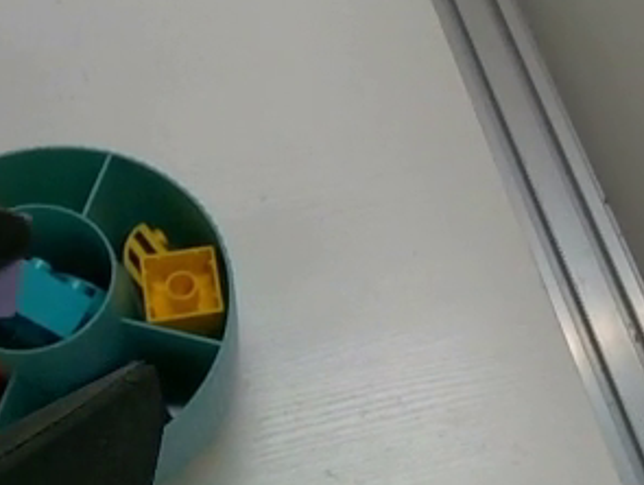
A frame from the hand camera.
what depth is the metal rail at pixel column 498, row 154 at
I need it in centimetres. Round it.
I'd estimate 53 cm.
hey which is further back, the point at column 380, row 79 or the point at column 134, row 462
The point at column 380, row 79, by depth.
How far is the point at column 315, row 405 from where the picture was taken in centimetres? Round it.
44 cm.
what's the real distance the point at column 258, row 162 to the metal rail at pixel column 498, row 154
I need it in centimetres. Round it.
About 15 cm apart.
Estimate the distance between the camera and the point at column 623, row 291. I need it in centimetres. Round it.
I'd say 50 cm.
